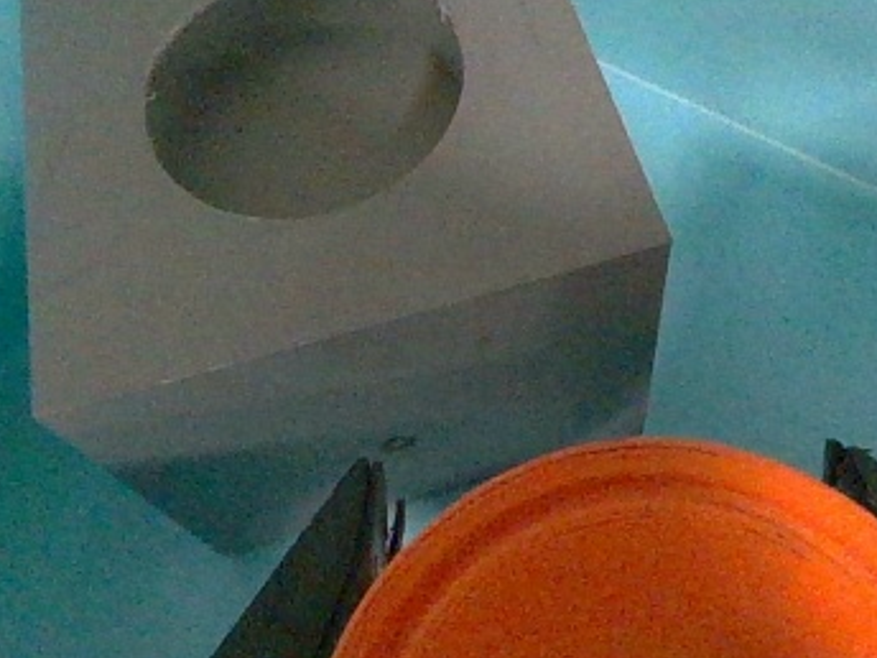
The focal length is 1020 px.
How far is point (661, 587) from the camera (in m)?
0.07
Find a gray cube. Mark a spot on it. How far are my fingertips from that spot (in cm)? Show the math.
Where the fingertips would meet: pixel (561, 477), depth ≈ 10.0 cm
Gray cube: pixel (345, 218), depth ≈ 15.0 cm
Forward = object depth - fingertip depth = 15.0 - 10.0 = 5.0 cm
Right of the fingertips ≈ -2.8 cm
Down from the fingertips ≈ -2.7 cm
Total distance = √(forward² + right² + down²) = √(5.0² + (-2.8)² + (-2.7)²) = 6.3 cm
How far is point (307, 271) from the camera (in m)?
0.15
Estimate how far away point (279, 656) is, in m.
0.07
